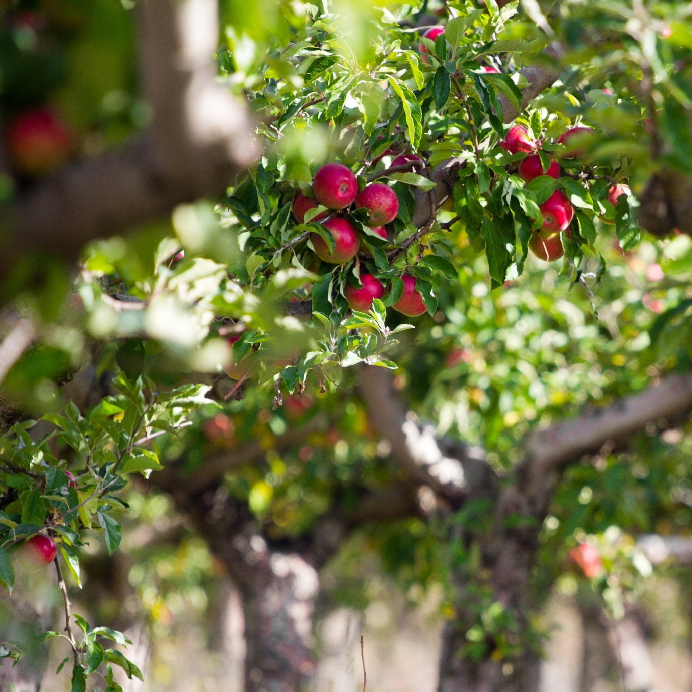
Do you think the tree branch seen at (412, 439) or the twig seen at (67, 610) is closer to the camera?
the twig
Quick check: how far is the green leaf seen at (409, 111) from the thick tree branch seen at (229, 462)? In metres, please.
2.15 m
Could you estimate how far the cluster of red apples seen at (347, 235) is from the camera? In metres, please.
1.68 m
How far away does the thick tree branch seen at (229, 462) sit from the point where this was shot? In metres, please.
3.60 m
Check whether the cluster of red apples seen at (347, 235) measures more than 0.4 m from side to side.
no
